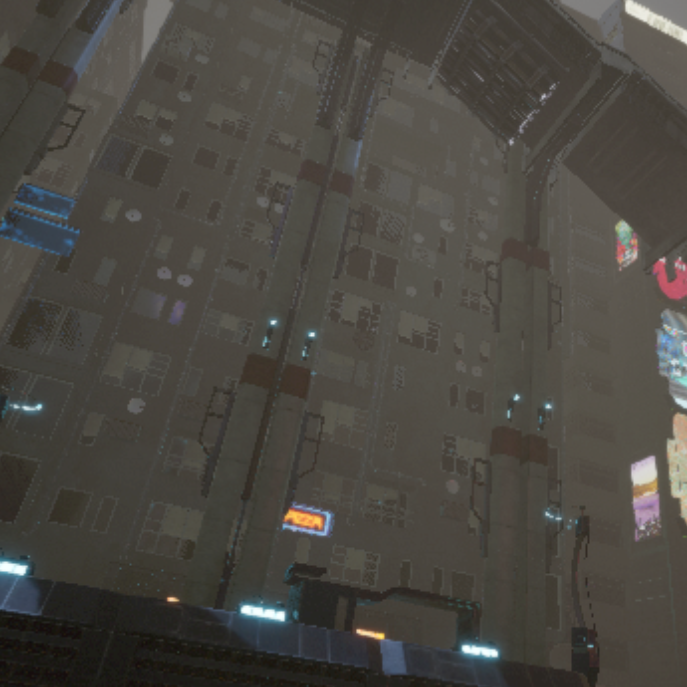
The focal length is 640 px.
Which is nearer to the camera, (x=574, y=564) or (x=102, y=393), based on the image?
(x=574, y=564)

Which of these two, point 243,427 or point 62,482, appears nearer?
point 243,427

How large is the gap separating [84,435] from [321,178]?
13.4m

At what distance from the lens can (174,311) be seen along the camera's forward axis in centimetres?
2890

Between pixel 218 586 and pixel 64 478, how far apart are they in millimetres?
9629

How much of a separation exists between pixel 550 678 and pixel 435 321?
1971 cm

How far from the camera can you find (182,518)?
25.0 m

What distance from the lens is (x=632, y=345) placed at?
37303mm

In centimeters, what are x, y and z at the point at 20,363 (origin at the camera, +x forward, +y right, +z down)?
(2429, -1144, 74)

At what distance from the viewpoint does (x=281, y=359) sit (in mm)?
21967

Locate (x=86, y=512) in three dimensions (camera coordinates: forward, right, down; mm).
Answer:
(24125, -9162, 6165)

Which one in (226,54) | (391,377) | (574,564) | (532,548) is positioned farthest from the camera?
(226,54)

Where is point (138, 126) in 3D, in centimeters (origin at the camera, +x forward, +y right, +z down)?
(3068, -924, -997)

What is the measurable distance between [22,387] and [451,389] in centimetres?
1830

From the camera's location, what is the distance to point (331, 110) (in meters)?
27.0

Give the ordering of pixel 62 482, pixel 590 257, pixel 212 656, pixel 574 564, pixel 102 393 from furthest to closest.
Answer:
1. pixel 590 257
2. pixel 102 393
3. pixel 62 482
4. pixel 574 564
5. pixel 212 656

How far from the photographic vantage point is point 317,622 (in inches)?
682

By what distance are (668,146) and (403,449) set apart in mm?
17106

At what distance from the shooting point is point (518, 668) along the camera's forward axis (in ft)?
51.6

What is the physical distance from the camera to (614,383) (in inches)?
1494

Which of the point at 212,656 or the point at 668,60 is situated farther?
the point at 668,60

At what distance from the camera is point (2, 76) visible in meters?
23.2

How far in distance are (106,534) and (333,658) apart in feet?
41.7
